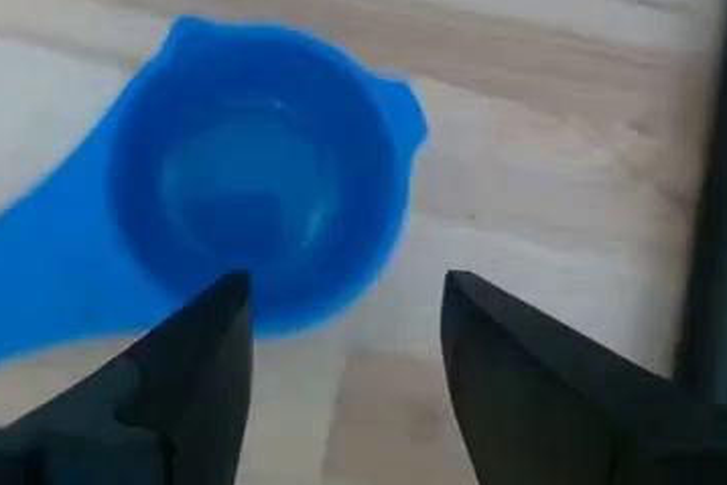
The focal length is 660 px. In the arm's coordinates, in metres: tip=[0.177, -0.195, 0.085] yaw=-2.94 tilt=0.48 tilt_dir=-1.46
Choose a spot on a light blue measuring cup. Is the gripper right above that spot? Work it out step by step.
Light blue measuring cup: pixel (236, 173)
Where the gripper would land: (314, 289)
Offset right in the picture ≈ -0.021 m
Offset up in the picture ≈ 0.031 m
Picture right, in the arm's axes = (cos(yaw), sin(yaw)) = (cos(-2.94), sin(-2.94)) = (-0.980, -0.200)
Picture up, in the arm's axes = (-sin(yaw), cos(yaw)) = (0.200, -0.980)
Move = offset right × picture right + offset up × picture up = -0.021 × (-0.980, -0.200) + 0.031 × (0.200, -0.980) = (0.027, -0.026) m
Goal = tip + move = (0.177, -0.195) + (0.027, -0.026) = (0.204, -0.221) m
Length of the move = √(0.027² + (-0.026)²) = 0.037 m
Lined up (within 0.02 m)? 0.037 ≥ 0.02, so no
